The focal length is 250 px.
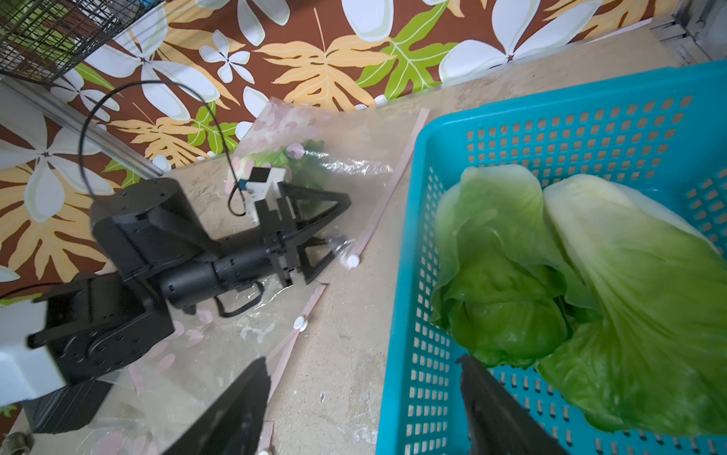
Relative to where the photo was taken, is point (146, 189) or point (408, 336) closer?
point (408, 336)

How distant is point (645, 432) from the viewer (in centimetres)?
18.6

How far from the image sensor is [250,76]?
51.6 centimetres

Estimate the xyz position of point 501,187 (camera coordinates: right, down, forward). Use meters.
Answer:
(0.118, -0.031, 0.215)

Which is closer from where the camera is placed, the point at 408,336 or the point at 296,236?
the point at 408,336

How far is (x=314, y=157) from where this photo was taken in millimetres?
385

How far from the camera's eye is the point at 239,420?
0.08 metres

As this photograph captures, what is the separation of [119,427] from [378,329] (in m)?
0.43

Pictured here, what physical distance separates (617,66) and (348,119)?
411 mm

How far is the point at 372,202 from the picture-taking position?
39.5 centimetres

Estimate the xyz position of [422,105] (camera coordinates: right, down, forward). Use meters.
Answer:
(0.107, -0.200, 0.451)

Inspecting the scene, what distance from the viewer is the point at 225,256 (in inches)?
10.44

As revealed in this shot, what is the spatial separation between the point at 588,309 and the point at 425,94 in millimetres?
407

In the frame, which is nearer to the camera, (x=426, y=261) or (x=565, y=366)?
(x=565, y=366)

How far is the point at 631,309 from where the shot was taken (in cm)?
15.9

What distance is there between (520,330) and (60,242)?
3.081 feet

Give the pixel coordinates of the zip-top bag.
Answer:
[315,129]

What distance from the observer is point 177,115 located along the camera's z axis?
619 millimetres

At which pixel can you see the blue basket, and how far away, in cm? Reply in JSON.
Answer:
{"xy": [551, 119], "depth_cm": 23.9}
